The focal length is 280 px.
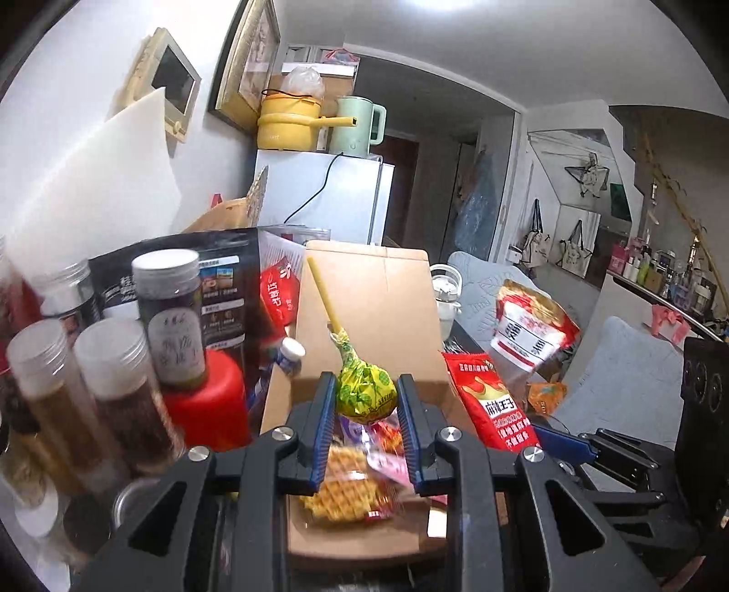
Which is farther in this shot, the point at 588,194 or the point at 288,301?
the point at 588,194

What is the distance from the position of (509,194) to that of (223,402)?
2.14 meters

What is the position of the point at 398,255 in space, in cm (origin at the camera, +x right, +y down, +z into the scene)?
(6.5, -9.8, 51.2)

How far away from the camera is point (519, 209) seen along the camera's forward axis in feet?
5.84

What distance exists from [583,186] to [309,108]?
95.52 inches

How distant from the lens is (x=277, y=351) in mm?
365

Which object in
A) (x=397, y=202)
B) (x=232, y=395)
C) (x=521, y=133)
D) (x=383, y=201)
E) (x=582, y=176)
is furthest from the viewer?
(x=397, y=202)

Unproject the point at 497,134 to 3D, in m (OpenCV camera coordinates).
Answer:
(1.096, -1.419, 1.774)

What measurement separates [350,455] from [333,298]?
0.784ft

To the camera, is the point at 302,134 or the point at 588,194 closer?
the point at 302,134

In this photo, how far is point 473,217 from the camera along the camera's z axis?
206.0cm

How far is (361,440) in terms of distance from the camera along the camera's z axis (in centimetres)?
32.1

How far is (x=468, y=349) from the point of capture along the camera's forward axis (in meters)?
0.70

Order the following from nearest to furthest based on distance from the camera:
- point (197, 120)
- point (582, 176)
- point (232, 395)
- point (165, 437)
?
point (165, 437) → point (232, 395) → point (197, 120) → point (582, 176)

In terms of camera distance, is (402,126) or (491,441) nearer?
(491,441)

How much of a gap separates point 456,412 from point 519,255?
192.6cm

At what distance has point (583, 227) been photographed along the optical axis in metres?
1.93

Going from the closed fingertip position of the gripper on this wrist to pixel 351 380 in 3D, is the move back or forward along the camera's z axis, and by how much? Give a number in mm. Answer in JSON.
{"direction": "back", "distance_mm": 19}

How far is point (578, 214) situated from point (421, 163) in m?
2.27

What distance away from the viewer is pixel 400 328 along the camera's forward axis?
433 mm

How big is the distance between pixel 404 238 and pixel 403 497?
3910mm

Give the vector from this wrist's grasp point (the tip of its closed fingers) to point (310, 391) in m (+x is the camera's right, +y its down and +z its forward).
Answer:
(-0.072, 0.081, 0.241)

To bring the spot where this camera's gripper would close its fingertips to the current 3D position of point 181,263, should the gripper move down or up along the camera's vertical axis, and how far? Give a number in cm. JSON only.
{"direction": "up", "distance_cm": 6.8}

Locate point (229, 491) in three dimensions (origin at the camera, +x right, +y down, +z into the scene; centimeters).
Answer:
(-4.0, 5.4, 6.3)

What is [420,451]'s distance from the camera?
0.07 metres

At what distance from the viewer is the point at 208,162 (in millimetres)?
604

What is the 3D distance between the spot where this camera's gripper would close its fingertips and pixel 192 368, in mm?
162
